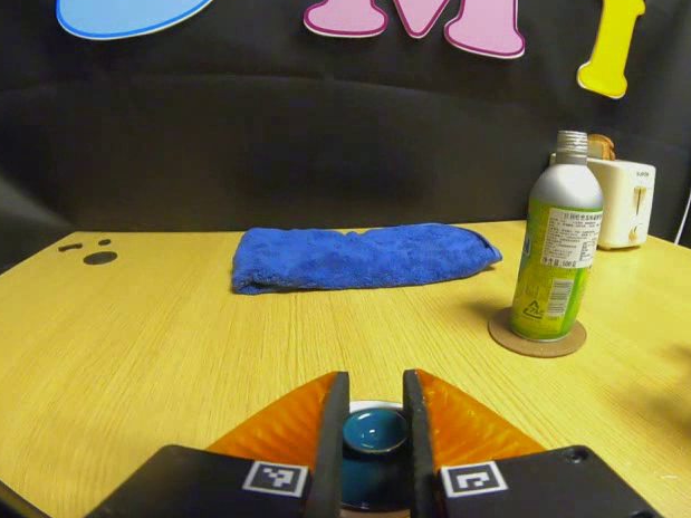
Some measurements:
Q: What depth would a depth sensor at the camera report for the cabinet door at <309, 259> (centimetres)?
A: No cabinet door in view, so I can't say.
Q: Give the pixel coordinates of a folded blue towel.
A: <361, 256>
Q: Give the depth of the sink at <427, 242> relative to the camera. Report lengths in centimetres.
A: No sink in view, so I can't say.
